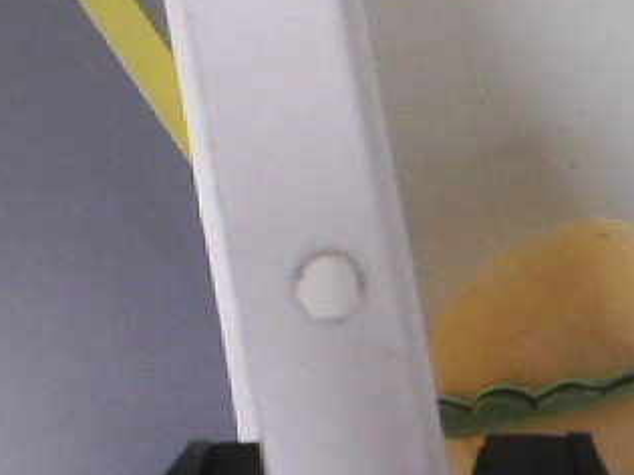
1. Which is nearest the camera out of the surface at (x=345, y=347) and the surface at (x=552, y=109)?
The surface at (x=345, y=347).
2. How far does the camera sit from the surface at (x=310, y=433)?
About 8.9 centimetres.
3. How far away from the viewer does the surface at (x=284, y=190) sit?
About 9.1 centimetres.
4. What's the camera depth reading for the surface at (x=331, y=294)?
About 9.0 centimetres.
